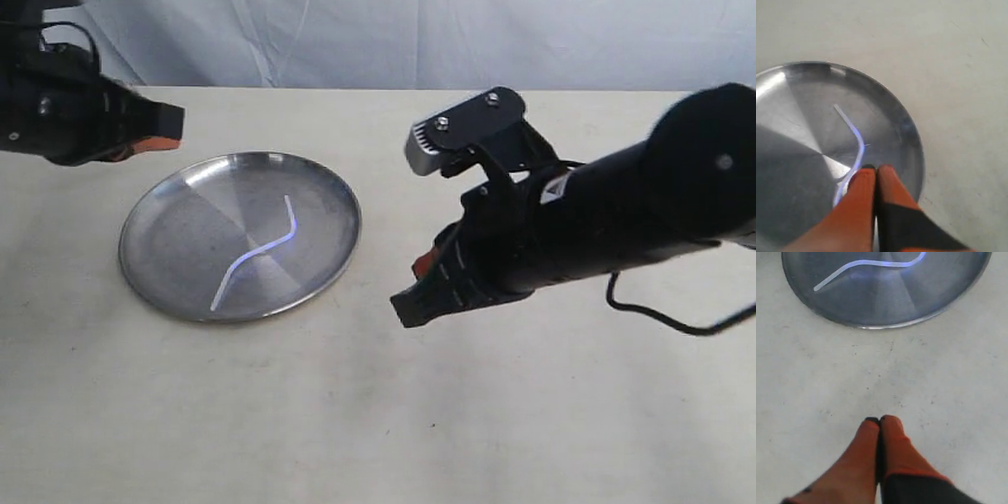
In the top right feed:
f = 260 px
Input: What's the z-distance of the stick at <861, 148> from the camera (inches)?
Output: about 13.1 inches
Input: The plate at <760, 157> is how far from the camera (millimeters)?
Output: about 294 millimeters
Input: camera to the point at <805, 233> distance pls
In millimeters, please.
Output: about 277 millimeters
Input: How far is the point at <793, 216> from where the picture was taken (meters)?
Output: about 0.281 meters
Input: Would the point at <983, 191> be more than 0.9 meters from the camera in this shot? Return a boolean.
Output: false
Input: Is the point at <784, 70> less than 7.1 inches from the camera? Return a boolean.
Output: false
